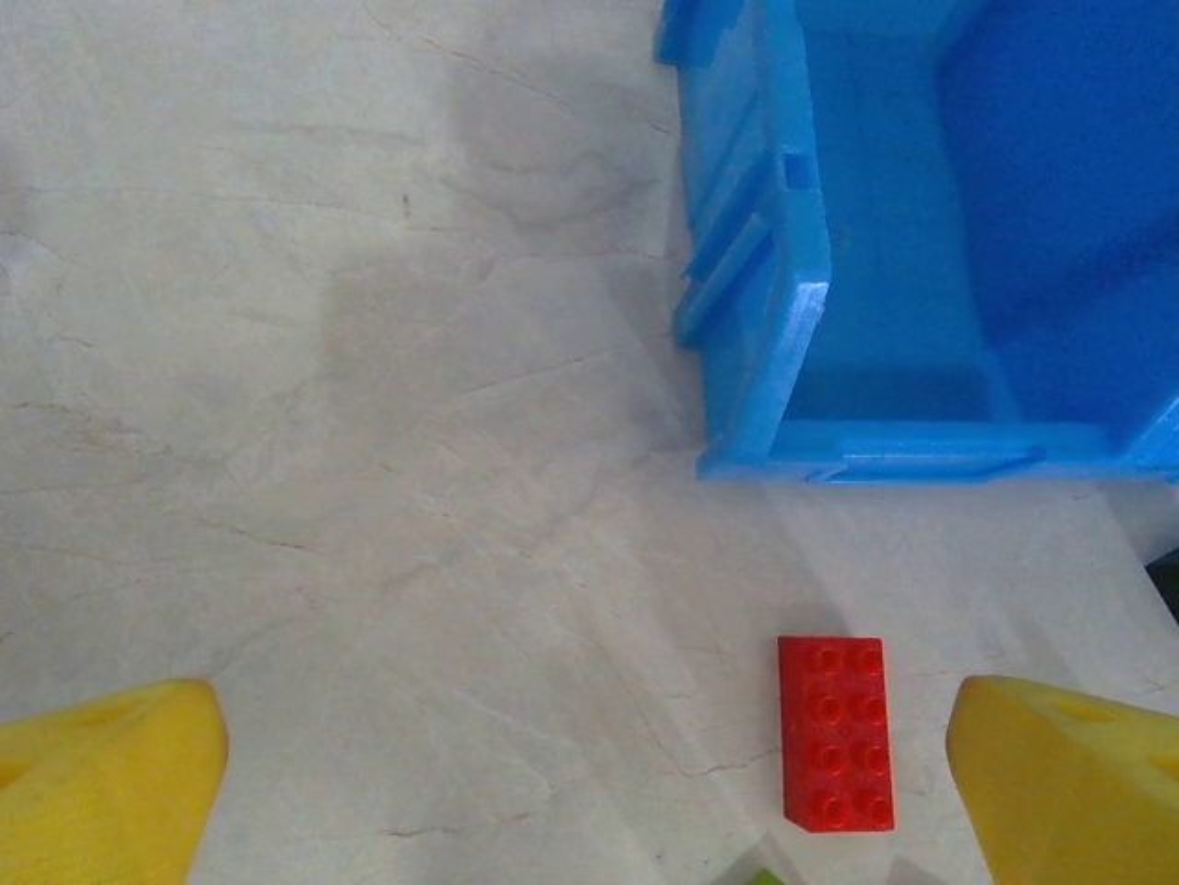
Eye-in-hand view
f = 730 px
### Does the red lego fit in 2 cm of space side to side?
No.

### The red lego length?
~6.3 cm.

